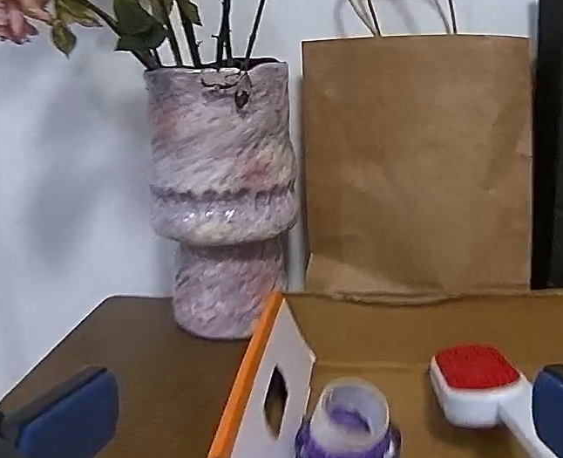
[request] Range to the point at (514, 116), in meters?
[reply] Depth: 0.533 m.
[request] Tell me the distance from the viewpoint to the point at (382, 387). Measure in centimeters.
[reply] 49.1 cm from the camera.
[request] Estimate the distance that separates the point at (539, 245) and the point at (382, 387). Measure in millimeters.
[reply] Estimated: 189 mm.
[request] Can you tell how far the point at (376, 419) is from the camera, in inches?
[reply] About 15.6 in from the camera.
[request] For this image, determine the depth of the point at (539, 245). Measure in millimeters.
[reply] Approximately 537 mm.
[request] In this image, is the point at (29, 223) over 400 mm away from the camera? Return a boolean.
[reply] true
